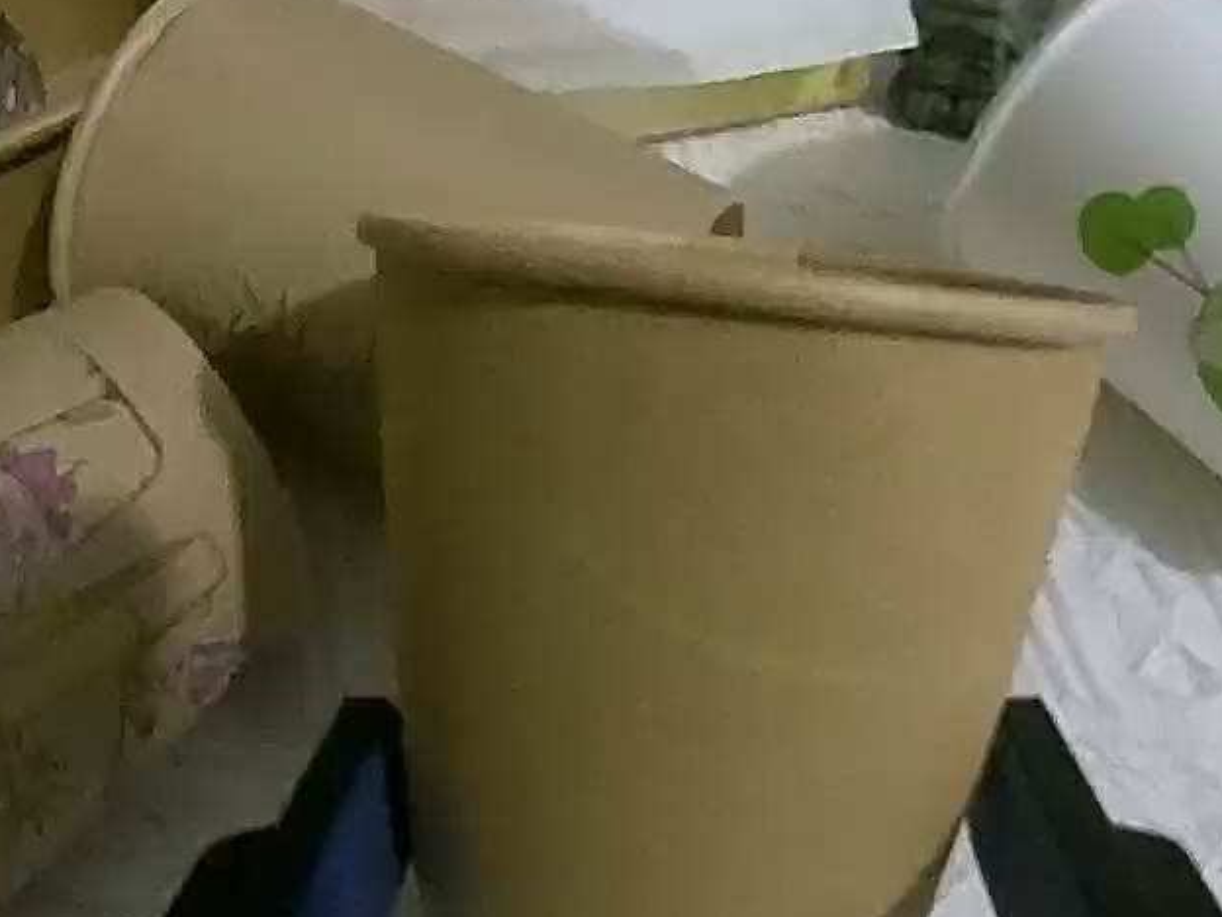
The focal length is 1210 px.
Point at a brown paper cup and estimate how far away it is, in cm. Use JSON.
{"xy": [715, 514], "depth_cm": 8.5}
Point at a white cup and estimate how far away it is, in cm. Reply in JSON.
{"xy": [1162, 151], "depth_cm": 16.9}
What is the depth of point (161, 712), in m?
0.13
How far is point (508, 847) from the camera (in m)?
0.10
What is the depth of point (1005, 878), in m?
0.11
